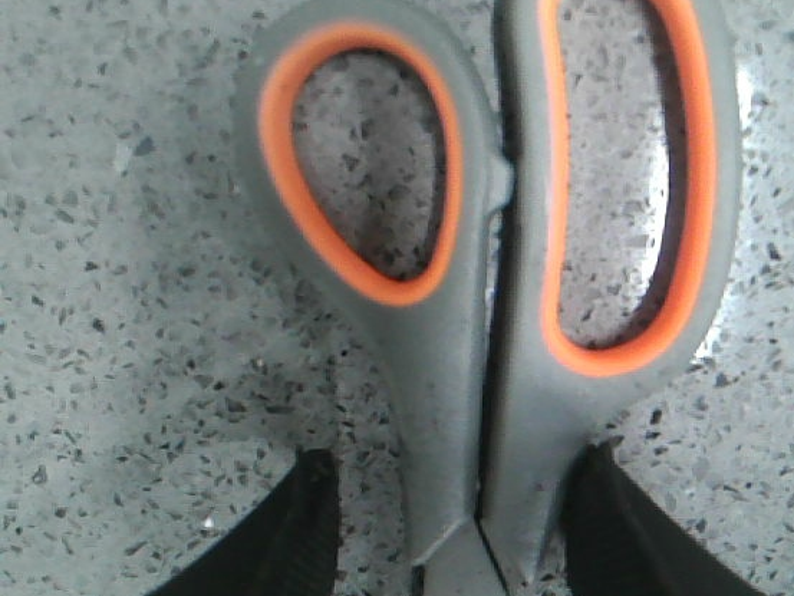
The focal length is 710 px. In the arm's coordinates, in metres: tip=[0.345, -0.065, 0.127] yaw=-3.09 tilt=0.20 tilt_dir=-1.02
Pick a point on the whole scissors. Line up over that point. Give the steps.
Whole scissors: at (480, 520)
Where the gripper would land: (460, 487)
Gap right in the picture ≈ 0.004 m
Gap up in the picture ≈ -0.005 m
Picture right, in the arm's axes = (cos(yaw), sin(yaw)) = (cos(-3.09), sin(-3.09)) = (-0.999, -0.052)
Picture up, in the arm's axes = (-sin(yaw), cos(yaw)) = (0.052, -0.999)
Move = gap right · picture right + gap up · picture up = 0.004 · (-0.999, -0.052) + (-0.005) · (0.052, -0.999) = (-0.004, 0.005) m
Target = tip + move = (0.345, -0.065) + (-0.004, 0.005) = (0.341, -0.060) m
Distance to move = √((-0.004)² + 0.005²) = 0.006 m
Lined up before moving (within 0.02 m)? 0.006 < 0.02, so yes
